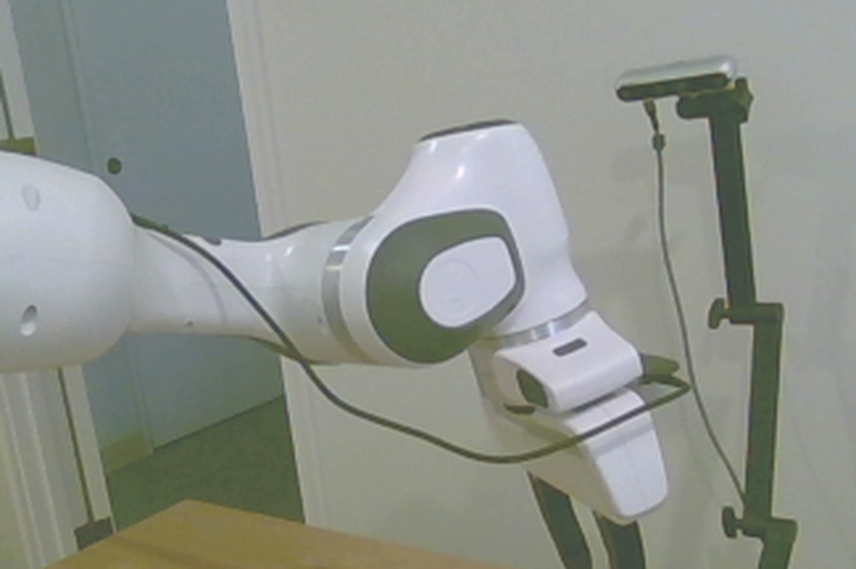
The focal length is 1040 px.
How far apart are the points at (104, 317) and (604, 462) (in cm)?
30.6
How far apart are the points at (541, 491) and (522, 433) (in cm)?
5.9
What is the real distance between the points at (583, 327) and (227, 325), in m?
0.226
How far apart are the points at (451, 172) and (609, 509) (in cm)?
22.7
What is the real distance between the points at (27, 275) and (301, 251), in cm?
23.2
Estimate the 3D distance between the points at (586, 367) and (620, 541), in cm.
12.9
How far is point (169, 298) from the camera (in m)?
0.623
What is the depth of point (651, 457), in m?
0.624
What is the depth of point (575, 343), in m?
0.648
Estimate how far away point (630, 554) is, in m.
0.683
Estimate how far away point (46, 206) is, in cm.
46.7
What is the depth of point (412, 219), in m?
0.595
